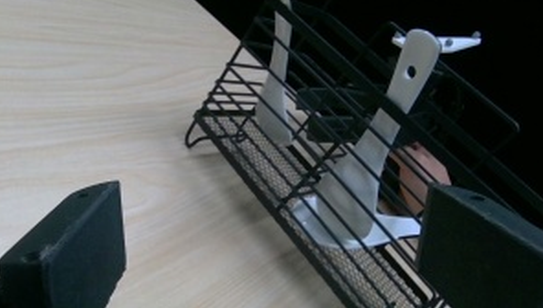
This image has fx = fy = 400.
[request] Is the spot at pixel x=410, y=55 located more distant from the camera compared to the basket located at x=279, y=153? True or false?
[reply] false
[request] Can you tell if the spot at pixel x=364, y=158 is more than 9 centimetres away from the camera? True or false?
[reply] true
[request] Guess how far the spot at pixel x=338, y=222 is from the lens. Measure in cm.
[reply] Around 24.5 centimetres.
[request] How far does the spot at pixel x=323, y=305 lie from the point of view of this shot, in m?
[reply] About 0.264 metres.
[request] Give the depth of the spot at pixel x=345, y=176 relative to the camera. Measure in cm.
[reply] Around 23.2 centimetres.
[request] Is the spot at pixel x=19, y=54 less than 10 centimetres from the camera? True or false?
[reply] false
